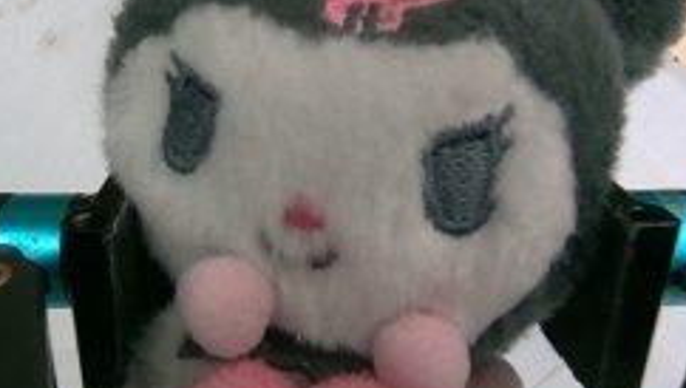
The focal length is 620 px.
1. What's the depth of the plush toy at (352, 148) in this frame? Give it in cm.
6.4 cm
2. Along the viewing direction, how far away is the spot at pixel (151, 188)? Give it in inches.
2.8 in
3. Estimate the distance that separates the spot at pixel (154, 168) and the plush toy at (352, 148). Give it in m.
0.024 m
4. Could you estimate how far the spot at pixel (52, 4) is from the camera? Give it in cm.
34.3 cm
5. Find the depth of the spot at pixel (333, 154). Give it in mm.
64 mm
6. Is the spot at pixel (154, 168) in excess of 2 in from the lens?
yes
